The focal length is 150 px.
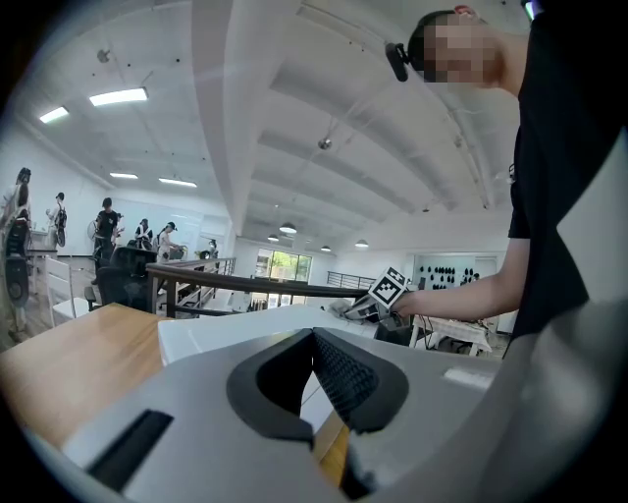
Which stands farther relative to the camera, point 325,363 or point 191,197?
point 191,197

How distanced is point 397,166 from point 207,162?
5144mm

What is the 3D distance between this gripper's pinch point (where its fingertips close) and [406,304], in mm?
317

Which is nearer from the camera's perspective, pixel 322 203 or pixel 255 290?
pixel 255 290

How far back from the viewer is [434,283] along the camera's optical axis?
194.46 inches

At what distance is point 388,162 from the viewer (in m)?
2.956

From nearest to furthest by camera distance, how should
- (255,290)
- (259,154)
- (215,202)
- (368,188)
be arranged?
(255,290)
(259,154)
(368,188)
(215,202)

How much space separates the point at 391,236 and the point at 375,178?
2.559 m

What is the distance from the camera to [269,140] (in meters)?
2.723

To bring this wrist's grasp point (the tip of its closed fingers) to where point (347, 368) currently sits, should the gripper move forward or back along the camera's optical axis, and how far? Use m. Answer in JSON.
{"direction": "back", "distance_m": 0.039}

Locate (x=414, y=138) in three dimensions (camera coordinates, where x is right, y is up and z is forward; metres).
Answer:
(1.900, 2.185, 2.059)

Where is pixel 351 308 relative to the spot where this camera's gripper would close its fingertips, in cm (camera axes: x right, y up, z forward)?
(10.7, -11.7, 32.1)

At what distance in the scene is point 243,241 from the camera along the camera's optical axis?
5.735 metres

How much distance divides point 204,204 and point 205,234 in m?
1.030

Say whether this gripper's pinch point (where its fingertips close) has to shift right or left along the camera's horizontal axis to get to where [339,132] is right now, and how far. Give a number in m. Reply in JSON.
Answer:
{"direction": "right", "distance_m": 0.469}

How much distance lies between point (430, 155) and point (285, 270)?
578.3cm

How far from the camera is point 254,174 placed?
3887 mm

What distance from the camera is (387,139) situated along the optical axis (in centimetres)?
230.2

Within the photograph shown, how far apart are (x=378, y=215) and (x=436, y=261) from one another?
3037mm

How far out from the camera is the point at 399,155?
2466mm

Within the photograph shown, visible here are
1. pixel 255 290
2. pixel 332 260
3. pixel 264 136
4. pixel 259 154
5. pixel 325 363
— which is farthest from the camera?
pixel 332 260

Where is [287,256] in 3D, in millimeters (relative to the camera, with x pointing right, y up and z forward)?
(-1055, -142, 5936)

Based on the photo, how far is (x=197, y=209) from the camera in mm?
4202

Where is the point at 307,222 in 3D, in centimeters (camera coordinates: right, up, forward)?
(-27.1, 130.8, 617.5)

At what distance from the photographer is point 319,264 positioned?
19.938 ft

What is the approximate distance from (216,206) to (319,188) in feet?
11.814

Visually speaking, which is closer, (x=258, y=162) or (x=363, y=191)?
(x=258, y=162)
